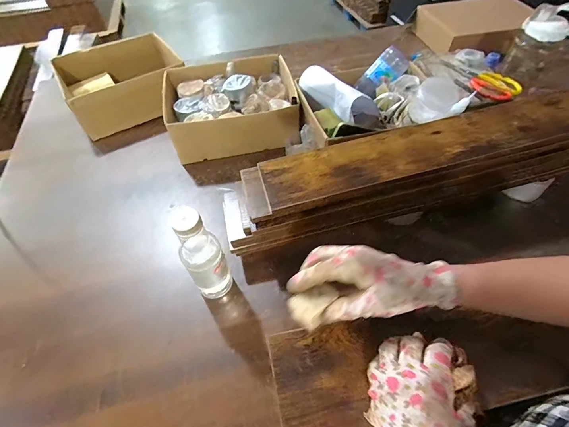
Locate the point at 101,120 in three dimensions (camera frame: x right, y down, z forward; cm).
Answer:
(-47.6, -24.3, 79.6)

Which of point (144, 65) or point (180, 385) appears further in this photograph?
point (144, 65)

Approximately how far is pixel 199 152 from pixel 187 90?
0.19 metres

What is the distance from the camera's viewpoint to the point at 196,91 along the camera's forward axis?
2.620 feet

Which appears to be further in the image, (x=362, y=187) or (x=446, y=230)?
(x=446, y=230)

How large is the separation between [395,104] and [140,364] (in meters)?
0.74

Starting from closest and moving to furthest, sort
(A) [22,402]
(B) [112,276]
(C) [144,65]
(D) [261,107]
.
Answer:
(A) [22,402]
(B) [112,276]
(D) [261,107]
(C) [144,65]

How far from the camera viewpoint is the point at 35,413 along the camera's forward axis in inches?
17.95

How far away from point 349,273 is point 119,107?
788 mm

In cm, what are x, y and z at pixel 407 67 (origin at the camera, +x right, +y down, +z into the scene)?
(30.5, -36.0, 75.5)

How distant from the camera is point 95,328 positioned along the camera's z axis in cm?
53.8

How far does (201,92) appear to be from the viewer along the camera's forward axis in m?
0.79

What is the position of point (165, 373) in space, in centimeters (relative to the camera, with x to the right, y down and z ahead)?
(-18.9, 25.5, 48.6)

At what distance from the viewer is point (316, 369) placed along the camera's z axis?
0.34m

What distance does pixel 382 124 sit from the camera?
0.72 m

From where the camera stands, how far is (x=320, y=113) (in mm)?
671

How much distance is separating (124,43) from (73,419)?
961 mm

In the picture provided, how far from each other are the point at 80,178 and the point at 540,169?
994 mm

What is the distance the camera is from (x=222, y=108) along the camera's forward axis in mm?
769

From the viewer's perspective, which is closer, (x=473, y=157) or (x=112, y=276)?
(x=473, y=157)

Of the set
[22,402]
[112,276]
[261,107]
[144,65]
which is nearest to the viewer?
[22,402]

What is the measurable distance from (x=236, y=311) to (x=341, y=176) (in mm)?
303

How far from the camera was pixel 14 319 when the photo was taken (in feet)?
1.78
